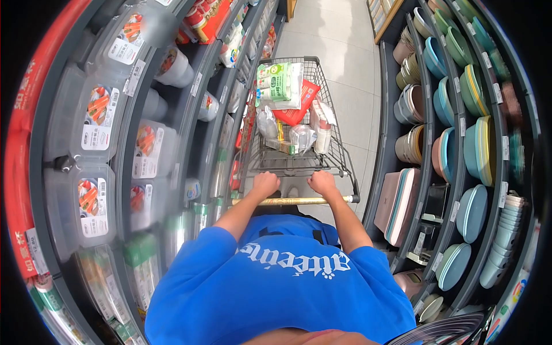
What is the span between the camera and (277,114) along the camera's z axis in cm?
103.6

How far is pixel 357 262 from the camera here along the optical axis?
1.070 ft

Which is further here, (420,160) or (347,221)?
(420,160)

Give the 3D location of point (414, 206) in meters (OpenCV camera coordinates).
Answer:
(0.918, 0.178, 0.888)

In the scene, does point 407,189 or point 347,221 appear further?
point 407,189

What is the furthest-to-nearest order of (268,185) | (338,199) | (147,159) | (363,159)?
(363,159), (268,185), (338,199), (147,159)

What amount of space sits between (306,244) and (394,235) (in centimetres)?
99.8

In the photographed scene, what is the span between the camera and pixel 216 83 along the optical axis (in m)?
0.882

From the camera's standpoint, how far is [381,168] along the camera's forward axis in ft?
4.635

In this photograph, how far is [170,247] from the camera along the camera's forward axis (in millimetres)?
640

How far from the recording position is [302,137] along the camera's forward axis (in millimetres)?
965

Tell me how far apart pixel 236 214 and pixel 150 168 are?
0.315 metres

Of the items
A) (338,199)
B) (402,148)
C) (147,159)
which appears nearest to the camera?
(147,159)

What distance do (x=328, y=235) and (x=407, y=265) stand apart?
871mm

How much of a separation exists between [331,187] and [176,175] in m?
0.593

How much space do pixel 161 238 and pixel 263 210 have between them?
69.5cm

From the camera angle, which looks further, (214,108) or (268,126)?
(268,126)

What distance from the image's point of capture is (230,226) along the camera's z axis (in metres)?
0.447

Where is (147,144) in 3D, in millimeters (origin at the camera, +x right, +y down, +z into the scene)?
(-383, -105, 424)

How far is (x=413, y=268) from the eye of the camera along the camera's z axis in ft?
2.990

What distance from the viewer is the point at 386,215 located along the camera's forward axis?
48.43 inches

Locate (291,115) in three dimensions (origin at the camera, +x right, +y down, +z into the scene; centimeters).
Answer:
(9.8, -38.2, 100.7)

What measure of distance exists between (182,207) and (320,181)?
0.591m
